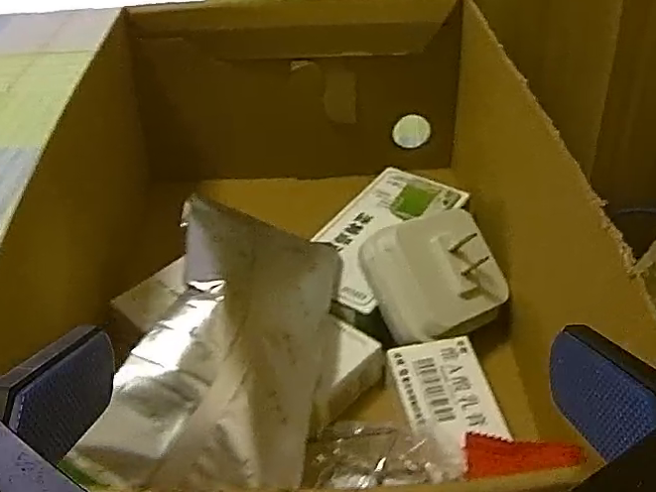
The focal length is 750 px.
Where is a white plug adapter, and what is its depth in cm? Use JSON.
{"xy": [430, 278], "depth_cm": 34.5}
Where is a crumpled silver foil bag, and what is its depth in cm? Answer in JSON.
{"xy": [227, 342], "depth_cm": 25.8}
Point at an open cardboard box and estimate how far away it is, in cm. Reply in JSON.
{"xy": [49, 203], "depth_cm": 29.2}
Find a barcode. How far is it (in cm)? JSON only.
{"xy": [431, 390], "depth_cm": 31.0}
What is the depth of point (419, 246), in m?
0.352
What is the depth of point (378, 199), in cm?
42.4
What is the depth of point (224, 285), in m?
0.274
